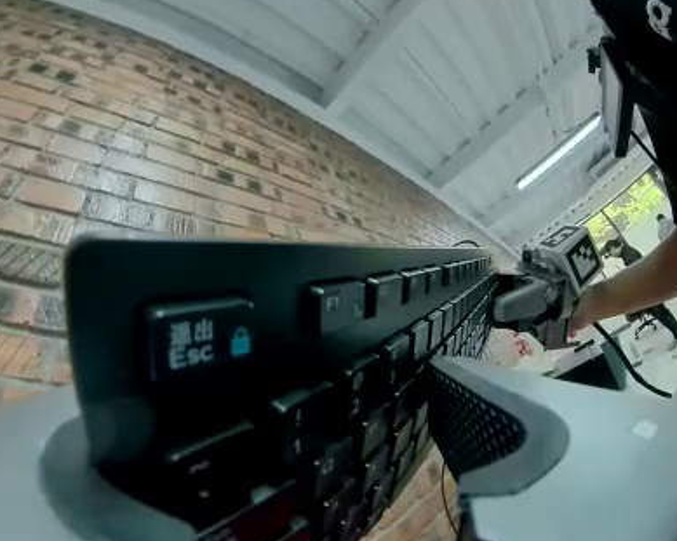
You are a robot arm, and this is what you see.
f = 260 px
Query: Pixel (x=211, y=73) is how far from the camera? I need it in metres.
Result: Roughly 0.76 metres from the viewpoint.
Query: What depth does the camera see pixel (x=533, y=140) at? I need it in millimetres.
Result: It's 2439 millimetres away.
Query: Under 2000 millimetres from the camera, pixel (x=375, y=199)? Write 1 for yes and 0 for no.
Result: 1
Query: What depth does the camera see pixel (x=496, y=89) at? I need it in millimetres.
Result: 1768 millimetres.
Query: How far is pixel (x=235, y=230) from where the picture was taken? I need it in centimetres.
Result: It's about 51 centimetres away.
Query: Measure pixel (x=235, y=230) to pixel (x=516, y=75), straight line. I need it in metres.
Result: My estimate is 2.61 metres.
